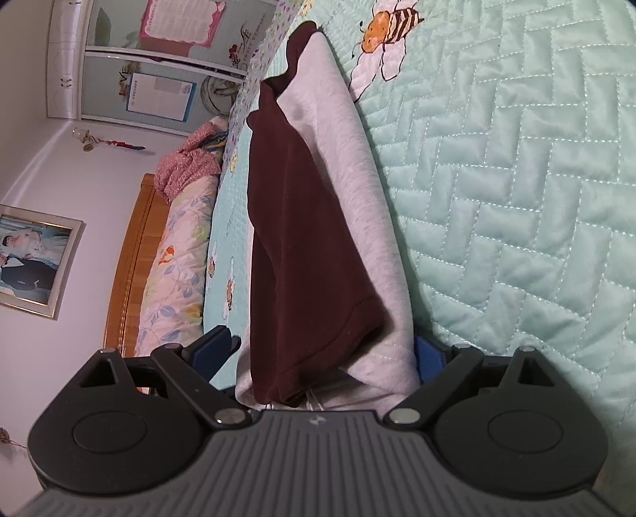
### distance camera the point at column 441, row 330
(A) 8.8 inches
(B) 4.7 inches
B

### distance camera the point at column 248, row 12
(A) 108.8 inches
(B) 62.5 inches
B

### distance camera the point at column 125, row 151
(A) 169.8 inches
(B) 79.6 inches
B

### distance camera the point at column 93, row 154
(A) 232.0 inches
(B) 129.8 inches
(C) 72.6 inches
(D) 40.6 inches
C

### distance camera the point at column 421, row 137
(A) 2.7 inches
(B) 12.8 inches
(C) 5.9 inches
C

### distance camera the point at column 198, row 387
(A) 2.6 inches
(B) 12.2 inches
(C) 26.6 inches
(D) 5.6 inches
A

